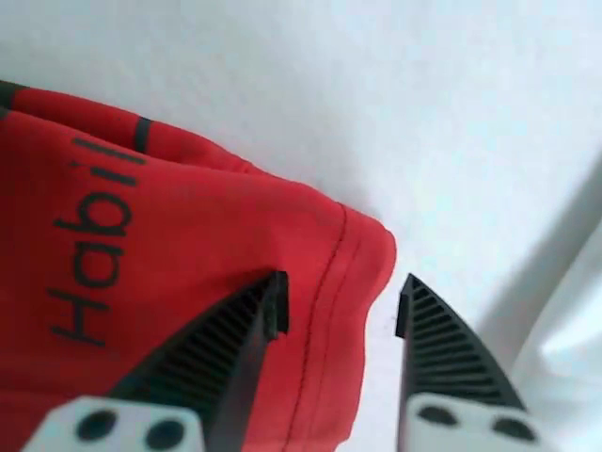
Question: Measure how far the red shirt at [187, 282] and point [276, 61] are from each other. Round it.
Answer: about 0.07 metres

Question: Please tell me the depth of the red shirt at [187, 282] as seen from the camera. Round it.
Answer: about 0.13 metres

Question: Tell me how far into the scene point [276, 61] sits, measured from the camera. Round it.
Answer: about 0.13 metres

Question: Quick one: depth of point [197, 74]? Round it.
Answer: about 0.13 metres

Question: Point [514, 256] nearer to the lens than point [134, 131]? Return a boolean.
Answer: false

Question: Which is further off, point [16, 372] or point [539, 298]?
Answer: point [539, 298]

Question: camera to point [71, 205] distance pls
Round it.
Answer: about 0.12 metres

